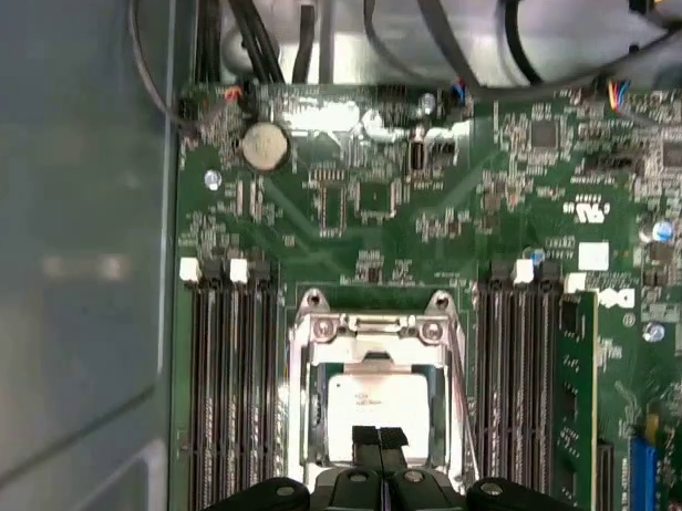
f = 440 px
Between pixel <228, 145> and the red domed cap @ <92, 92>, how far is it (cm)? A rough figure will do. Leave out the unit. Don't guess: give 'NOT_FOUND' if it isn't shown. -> NOT_FOUND
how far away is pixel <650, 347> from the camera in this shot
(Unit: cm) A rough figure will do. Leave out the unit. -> 19
